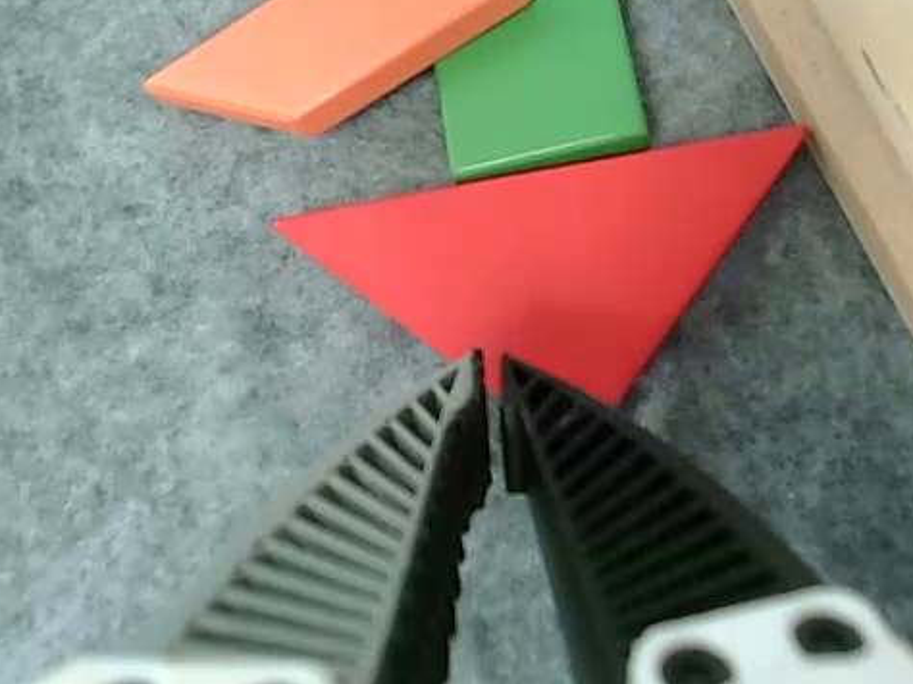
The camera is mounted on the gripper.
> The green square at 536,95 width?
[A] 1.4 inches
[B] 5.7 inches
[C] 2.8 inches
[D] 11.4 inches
[A]
